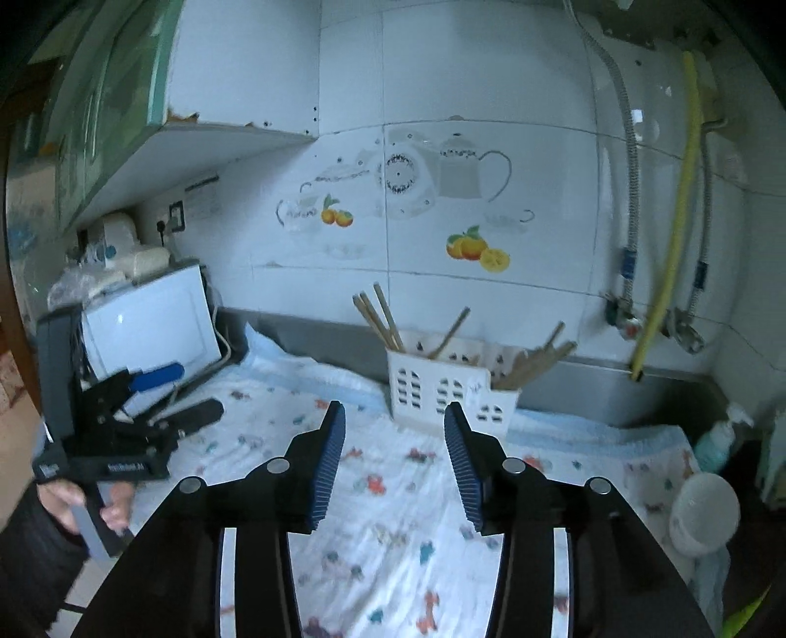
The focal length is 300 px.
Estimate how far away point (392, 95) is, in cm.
36.8
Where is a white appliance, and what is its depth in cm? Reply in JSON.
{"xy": [154, 324], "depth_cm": 48.3}
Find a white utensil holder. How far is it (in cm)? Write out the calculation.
Pixel: (424, 386)
Edge pixels: (390, 388), (514, 410)
Span in pixels = sqrt((514 - 390)**2 + (410 - 388)**2) = 126 px
Physical span ~ 18.6 cm
Depth = focal length * physical span / span in pixels = 300 * 18.6 / 126 = 44.3 cm
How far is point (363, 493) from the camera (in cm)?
35.7
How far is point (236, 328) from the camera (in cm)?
69.7
